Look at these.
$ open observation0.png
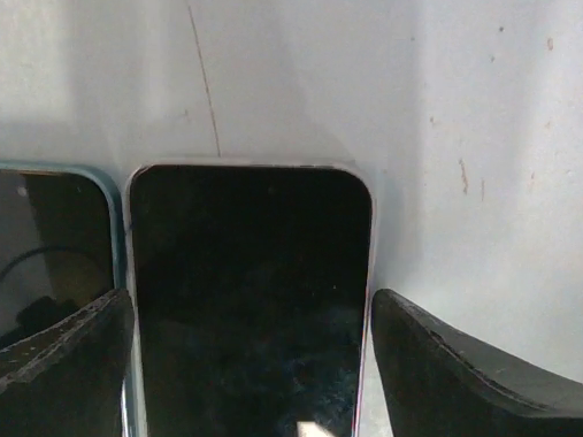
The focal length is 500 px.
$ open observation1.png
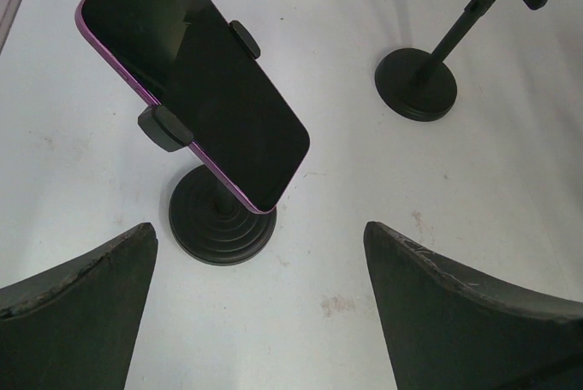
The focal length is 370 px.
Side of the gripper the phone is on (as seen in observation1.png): left
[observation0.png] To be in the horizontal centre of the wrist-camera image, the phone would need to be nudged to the right.
